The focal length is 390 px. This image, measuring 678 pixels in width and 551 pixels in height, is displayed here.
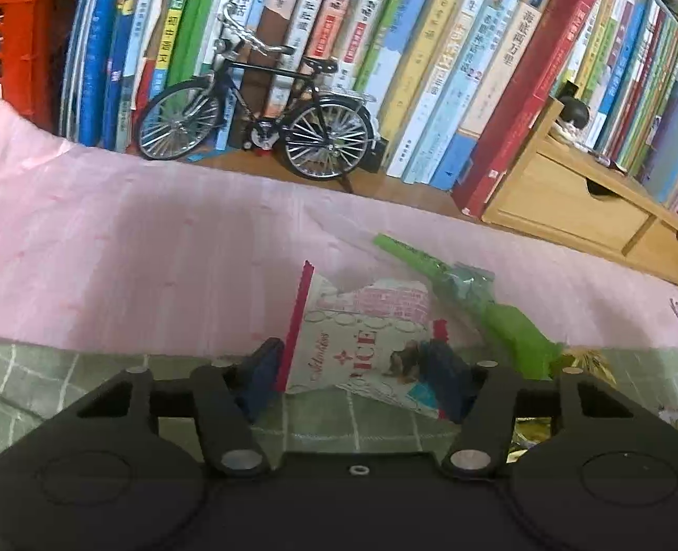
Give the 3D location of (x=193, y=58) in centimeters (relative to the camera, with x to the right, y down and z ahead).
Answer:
(-9.6, -13.9, 21.6)

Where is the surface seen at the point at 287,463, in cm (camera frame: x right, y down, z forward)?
(-0.9, 3.3, 6.3)

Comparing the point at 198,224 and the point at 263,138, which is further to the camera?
the point at 263,138

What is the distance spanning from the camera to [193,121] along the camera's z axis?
0.783 ft

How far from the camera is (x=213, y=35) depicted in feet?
0.695

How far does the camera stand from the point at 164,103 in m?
0.216

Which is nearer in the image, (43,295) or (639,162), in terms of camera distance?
(43,295)

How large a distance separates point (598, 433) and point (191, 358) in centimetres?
14.7

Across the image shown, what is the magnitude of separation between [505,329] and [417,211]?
0.457 ft

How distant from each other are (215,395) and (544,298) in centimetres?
27.3

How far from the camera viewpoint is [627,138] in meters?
0.360

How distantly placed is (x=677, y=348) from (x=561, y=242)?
19.0 cm

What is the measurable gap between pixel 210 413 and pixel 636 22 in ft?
1.549

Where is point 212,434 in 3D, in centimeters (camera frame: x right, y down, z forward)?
(-2.4, 3.0, 6.9)

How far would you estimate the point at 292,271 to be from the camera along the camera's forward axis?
0.213m

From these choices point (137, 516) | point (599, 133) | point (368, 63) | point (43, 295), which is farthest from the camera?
point (599, 133)

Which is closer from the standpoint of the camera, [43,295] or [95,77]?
[43,295]

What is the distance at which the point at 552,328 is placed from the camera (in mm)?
257

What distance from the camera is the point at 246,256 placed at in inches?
8.24

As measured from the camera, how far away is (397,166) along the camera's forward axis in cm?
33.7

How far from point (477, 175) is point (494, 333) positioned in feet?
0.574

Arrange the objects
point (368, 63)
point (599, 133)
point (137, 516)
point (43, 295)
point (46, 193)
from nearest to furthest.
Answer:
point (137, 516) → point (43, 295) → point (46, 193) → point (368, 63) → point (599, 133)

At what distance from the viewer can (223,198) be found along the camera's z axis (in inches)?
9.27
